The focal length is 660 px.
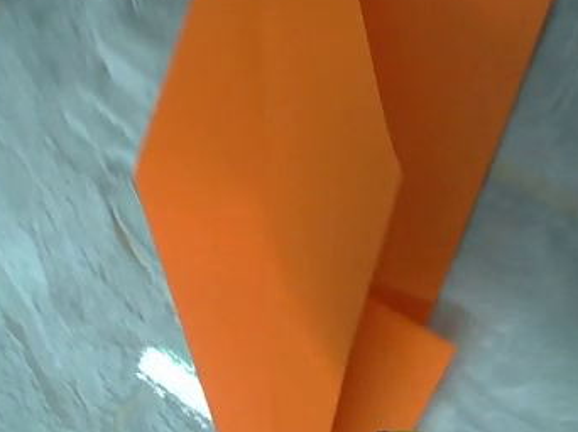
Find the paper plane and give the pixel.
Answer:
(330,201)

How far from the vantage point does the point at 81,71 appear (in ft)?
0.69

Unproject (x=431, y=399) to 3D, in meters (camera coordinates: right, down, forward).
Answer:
(0.033, 0.044, 0.163)

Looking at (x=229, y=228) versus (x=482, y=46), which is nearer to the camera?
(x=482, y=46)

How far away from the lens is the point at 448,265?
16.2cm

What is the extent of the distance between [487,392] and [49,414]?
137 millimetres

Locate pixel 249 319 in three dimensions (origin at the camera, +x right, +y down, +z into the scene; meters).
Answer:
(-0.011, 0.029, 0.181)

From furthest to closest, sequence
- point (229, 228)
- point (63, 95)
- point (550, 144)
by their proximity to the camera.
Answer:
point (63, 95)
point (229, 228)
point (550, 144)

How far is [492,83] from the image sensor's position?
6.28 inches

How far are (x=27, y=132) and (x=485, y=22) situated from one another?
0.15 metres

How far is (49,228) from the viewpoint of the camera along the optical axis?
0.698ft

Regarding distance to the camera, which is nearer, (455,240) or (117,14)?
(455,240)

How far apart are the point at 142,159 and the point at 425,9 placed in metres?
0.09

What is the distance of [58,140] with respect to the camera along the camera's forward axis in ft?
0.70

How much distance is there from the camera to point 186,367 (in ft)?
0.62

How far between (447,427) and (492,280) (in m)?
0.04

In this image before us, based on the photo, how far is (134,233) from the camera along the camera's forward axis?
0.653 ft

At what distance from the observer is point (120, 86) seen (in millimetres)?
203
